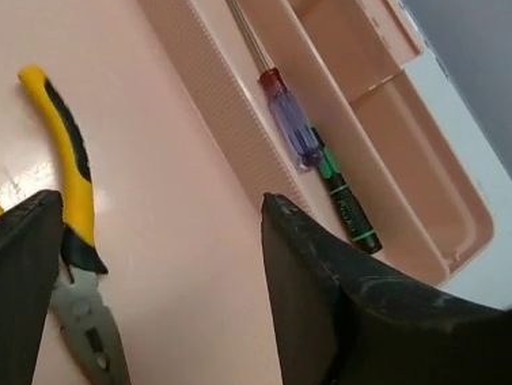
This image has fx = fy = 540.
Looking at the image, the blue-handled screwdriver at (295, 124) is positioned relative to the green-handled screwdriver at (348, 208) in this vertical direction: up.
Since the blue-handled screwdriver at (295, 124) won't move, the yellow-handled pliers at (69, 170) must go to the right in the image to meet it.
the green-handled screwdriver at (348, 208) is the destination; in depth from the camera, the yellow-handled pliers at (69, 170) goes farther
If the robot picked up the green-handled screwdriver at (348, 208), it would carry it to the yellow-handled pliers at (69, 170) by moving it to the left in the frame.
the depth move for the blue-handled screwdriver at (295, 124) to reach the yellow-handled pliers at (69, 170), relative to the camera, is closer
